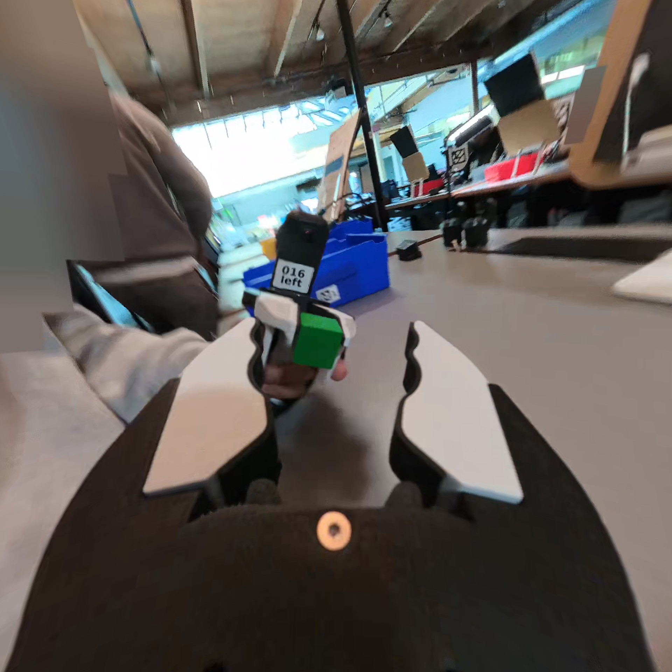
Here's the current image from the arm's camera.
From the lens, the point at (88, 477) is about 62 mm away.
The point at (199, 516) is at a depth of 58 mm.
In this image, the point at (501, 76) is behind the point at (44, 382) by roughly 1241 mm.
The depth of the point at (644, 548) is 135 mm.
